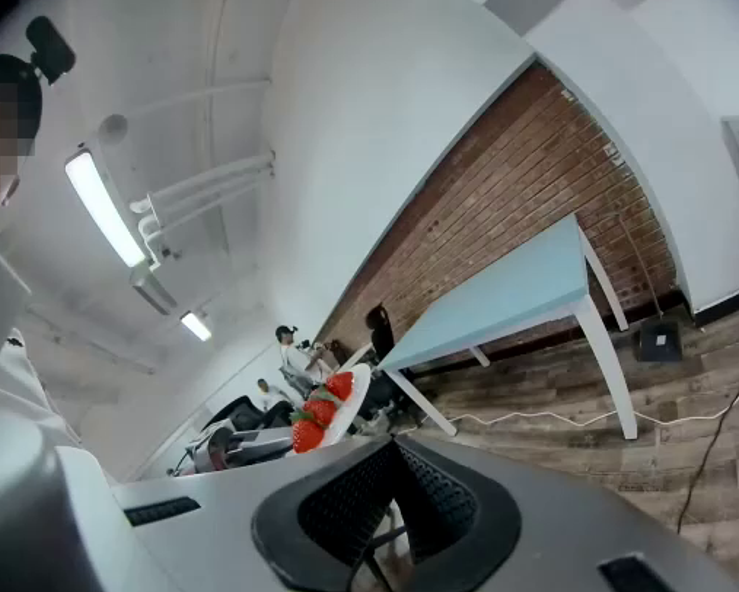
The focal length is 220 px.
1. Which one is closer to the lens, the plate at (347, 410) or the table at (509, 301), in this image?
the plate
2. If I'm looking through this camera, how far away is the point at (245, 238)?
approx. 10.4 ft
3. For this image, is the camera closer to the point at (368, 248) or not, when compared with the point at (417, 385)?
yes
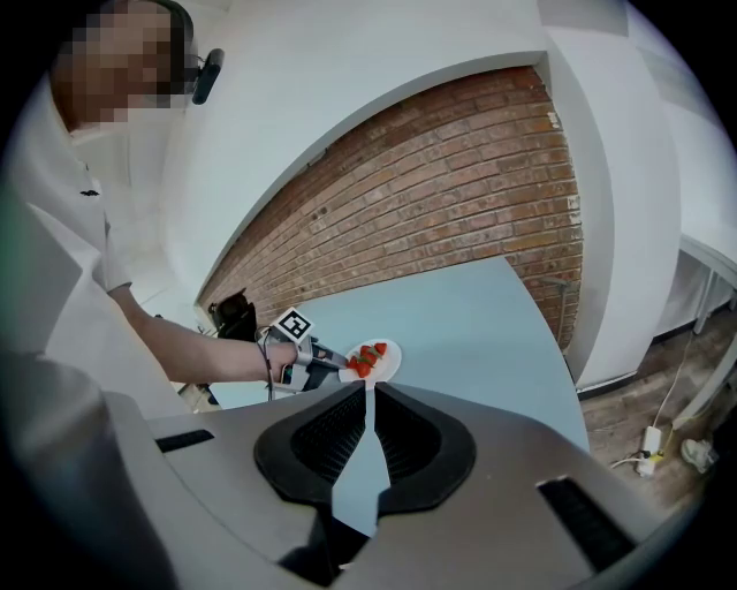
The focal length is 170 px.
4. Which one is closer to the lens, the point at (326, 201) or the plate at (389, 360), in this image?
the plate at (389, 360)
5. If I'm looking through this camera, how far away is the point at (268, 371)?
approx. 0.9 ft
6. For this image, is the camera closer to the point at (483, 339) or not, when compared with the point at (276, 146)?
yes
